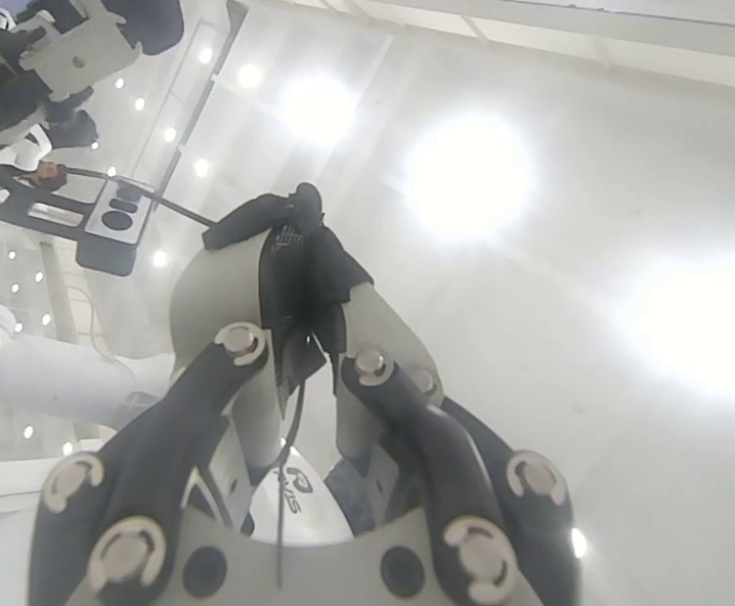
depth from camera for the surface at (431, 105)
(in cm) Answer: Approx. 373.3 cm
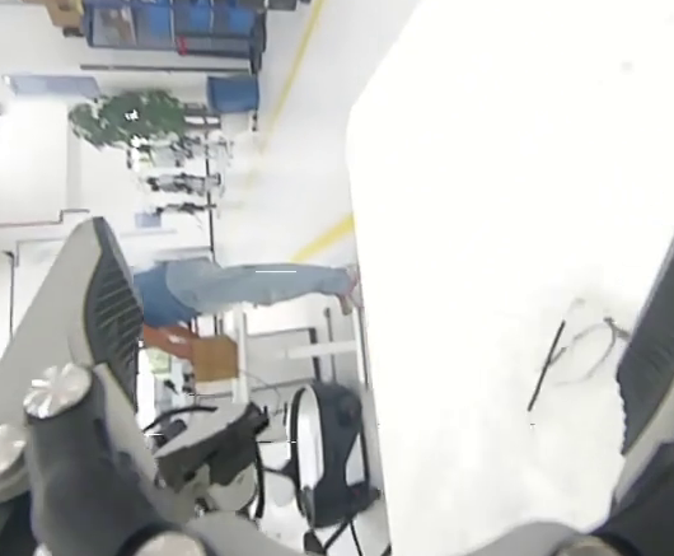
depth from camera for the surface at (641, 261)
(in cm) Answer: Approx. 27.4 cm
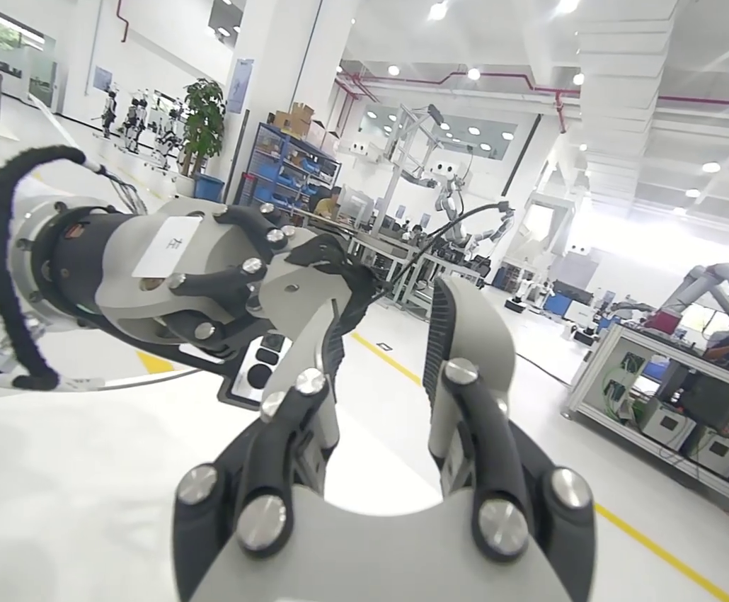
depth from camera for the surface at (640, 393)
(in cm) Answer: Approx. 255.9 cm
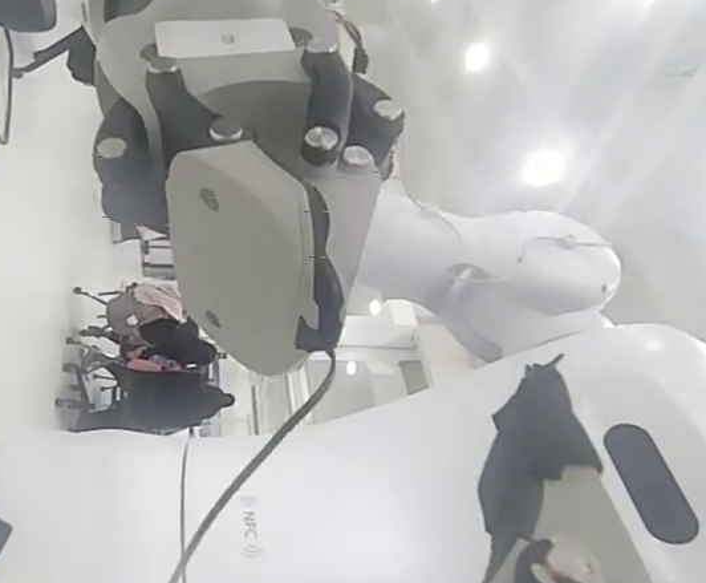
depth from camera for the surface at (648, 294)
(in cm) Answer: Approx. 457.3 cm
